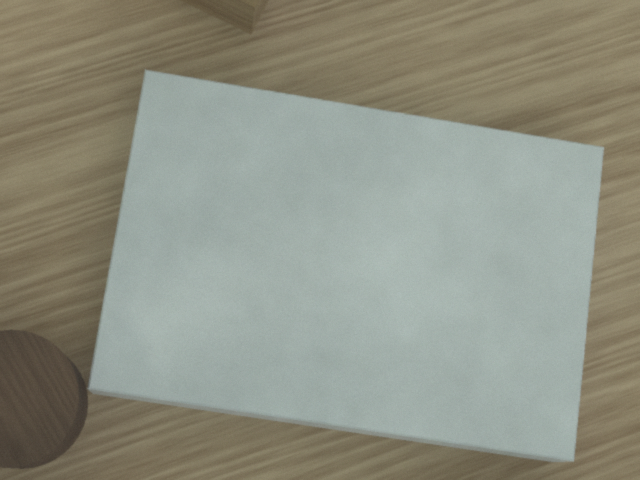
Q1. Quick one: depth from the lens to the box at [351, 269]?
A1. The z-distance from the camera to the box at [351, 269] is 525 mm.

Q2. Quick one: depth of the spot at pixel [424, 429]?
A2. The z-distance from the camera to the spot at pixel [424, 429] is 515 mm.

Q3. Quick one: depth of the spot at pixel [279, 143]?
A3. The z-distance from the camera to the spot at pixel [279, 143] is 533 mm.

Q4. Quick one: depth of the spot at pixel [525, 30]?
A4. The z-distance from the camera to the spot at pixel [525, 30] is 589 mm.

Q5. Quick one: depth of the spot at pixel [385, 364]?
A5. The z-distance from the camera to the spot at pixel [385, 364] is 519 mm.

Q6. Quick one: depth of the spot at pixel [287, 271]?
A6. The z-distance from the camera to the spot at pixel [287, 271] is 522 mm.

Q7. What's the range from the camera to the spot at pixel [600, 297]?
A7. The spot at pixel [600, 297] has a depth from the camera of 566 mm.

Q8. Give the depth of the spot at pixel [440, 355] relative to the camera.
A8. The distance from the camera to the spot at pixel [440, 355] is 522 mm.

